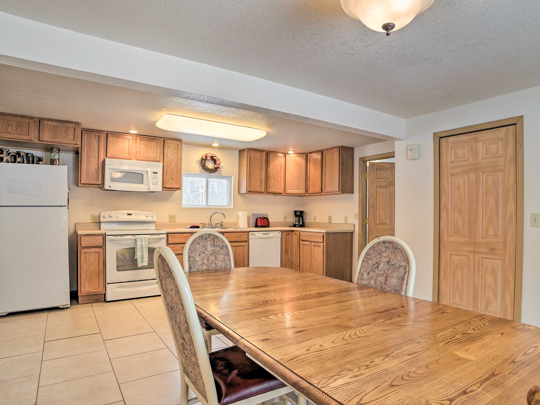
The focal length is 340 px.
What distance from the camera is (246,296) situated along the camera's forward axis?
1.69m

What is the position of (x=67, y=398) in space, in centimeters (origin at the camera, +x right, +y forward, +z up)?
(-123, 207, -120)

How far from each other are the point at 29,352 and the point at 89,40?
7.90 ft

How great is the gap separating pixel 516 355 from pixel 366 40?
1856 mm

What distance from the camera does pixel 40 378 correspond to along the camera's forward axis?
2320 mm

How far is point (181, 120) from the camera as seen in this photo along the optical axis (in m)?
3.71

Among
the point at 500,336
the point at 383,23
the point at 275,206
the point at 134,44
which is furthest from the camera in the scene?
the point at 275,206

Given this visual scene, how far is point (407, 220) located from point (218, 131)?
2388 millimetres

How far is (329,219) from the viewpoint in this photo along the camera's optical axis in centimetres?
559

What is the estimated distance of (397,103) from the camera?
3.31 meters

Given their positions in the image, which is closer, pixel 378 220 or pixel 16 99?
pixel 16 99

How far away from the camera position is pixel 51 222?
390 centimetres

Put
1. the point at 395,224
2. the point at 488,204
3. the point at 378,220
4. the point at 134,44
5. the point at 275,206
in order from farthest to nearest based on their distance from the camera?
the point at 275,206 > the point at 378,220 > the point at 395,224 > the point at 488,204 > the point at 134,44

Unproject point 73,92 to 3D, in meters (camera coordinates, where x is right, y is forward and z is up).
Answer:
(-1.67, 3.04, 0.93)

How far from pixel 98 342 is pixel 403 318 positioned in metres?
2.69

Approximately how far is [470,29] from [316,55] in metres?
0.93

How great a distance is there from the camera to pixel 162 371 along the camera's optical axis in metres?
2.40

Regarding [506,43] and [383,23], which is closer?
[383,23]

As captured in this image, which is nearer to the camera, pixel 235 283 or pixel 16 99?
pixel 235 283

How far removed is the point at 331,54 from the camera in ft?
7.62

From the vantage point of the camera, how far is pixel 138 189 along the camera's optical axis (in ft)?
15.1

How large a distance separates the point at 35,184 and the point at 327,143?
3639 mm

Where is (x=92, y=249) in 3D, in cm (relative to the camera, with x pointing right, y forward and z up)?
(-213, 420, -58)
